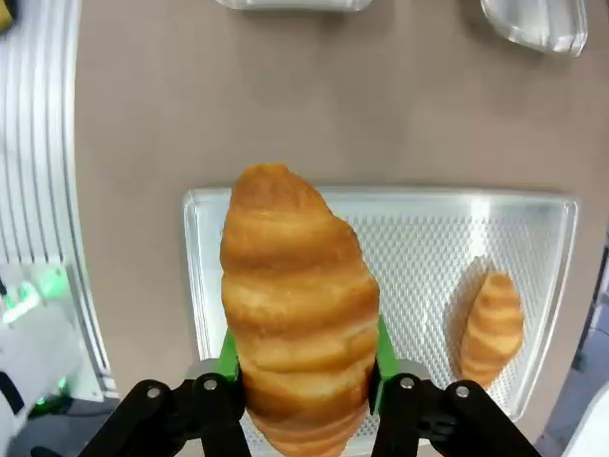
Q: I need to know: is the surface at 338,352 nearer the camera than the tray at 425,213 is?
A: yep
Q: does the surface at 63,389 sit further than 40 inches away from the lens
A: nope
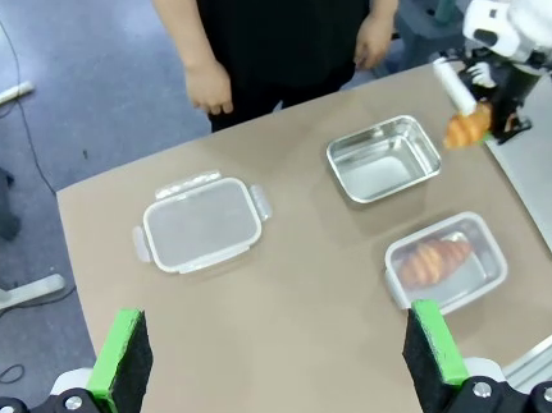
Q: I need to know: is the held bread at 464,125 nearer the camera than the open container at 383,157 is?
A: yep
Q: does the surface at 163,264 sit further than 60 inches away from the lens
A: nope
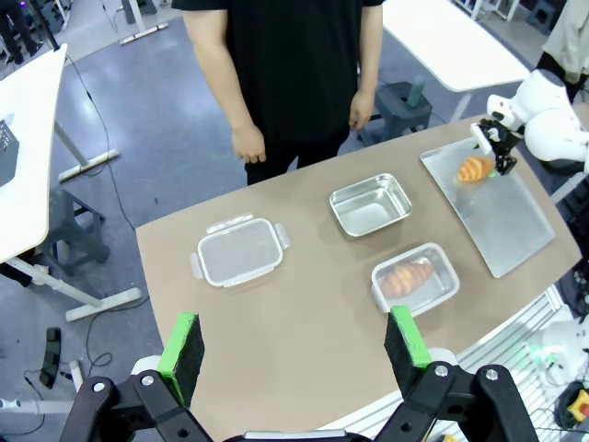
Q: I need to know: is the surface at 126,126 nearer the camera than the bread at 476,169 is?
A: nope
Q: does the surface at 364,157 sit further than 24 inches away from the lens
A: yep
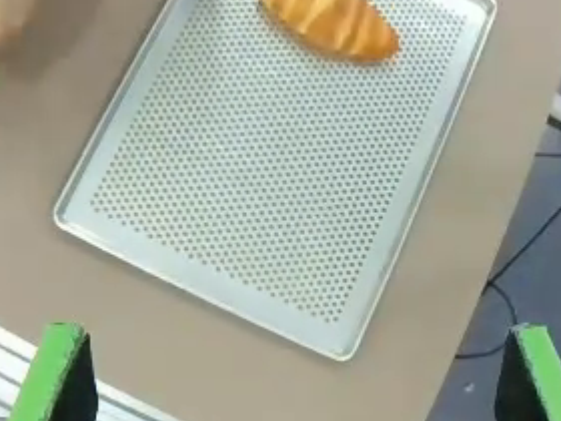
Q: does the tray at 237,163 sit further than 10 inches away from the lens
A: yep
